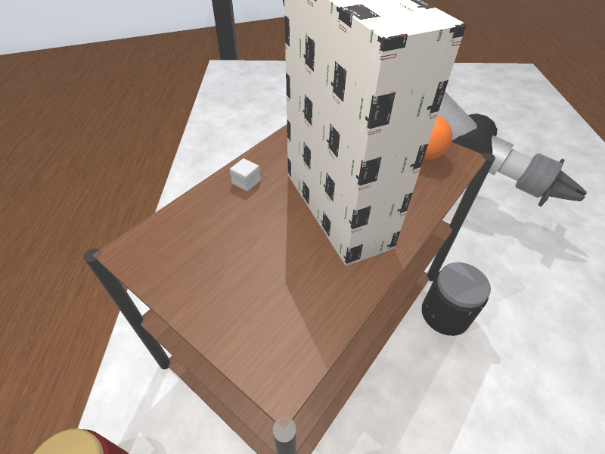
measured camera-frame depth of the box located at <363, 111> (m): 0.259
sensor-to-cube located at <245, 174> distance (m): 0.436
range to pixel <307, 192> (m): 0.423
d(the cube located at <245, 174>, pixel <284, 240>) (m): 0.096
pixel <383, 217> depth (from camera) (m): 0.344
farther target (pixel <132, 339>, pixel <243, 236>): pixel <132, 339>
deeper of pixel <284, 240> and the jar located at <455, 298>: jar located at <455, 298>
